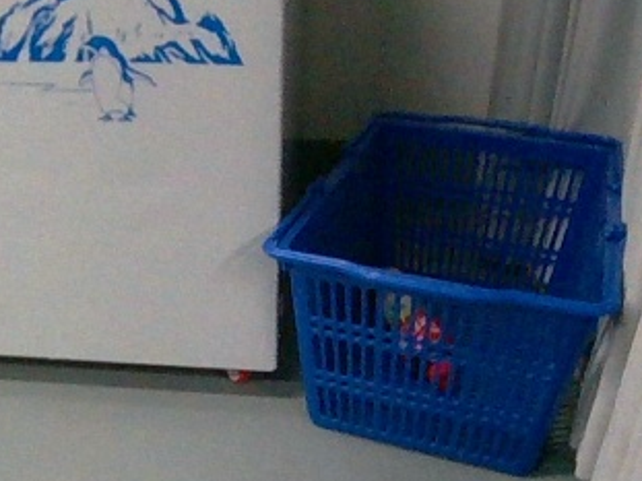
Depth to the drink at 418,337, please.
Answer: Roughly 88.1 centimetres.
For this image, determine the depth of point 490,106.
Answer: Roughly 118.4 centimetres.
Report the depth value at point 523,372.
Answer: Roughly 85.4 centimetres.
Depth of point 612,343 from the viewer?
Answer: Roughly 79.5 centimetres.
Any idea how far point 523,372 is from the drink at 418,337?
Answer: Roughly 11.2 centimetres.
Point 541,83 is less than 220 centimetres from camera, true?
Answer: Yes.
